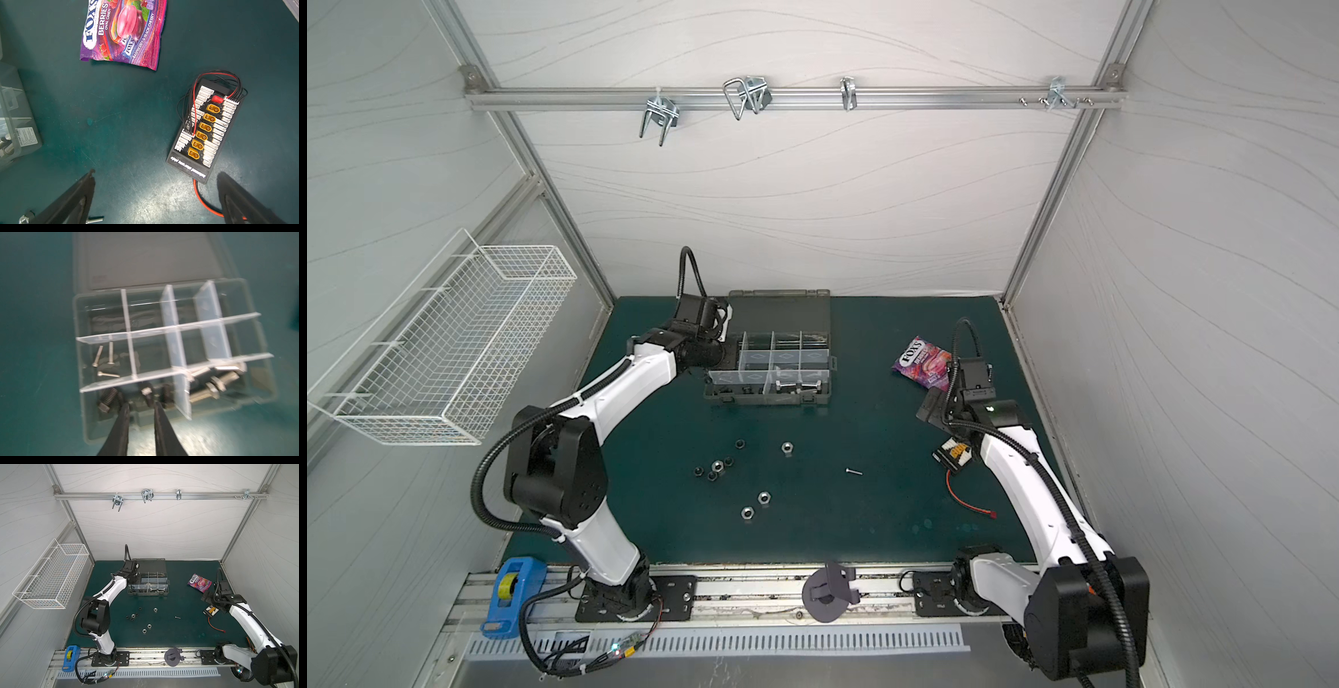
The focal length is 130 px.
1. Find the distance between the black bolts located at <109, 396> and the camera. Use cm.
20.0 cm
2. Please report the distance between the lens and the spot at pixel <161, 427>. Use cm.
7.6 cm
3. What is the distance between the spot at pixel <129, 375> and the black bolts located at <109, 396>, measured point to point, in cm?
4.5 cm
4. depth of the spot at pixel <172, 441>
Use cm.
6.7 cm
5. From the camera's point of view, which is nearer: the spot at pixel <129, 375> or the spot at pixel <128, 338>?
the spot at pixel <128, 338>
6. How far is the spot at pixel <180, 437> from me, looking through this camera, in cm?
22.7 cm
7. From the camera, how far is the spot at pixel <52, 301>, in cm?
21.6 cm
8. depth from camera for the spot at pixel <148, 362>
Use cm.
22.9 cm
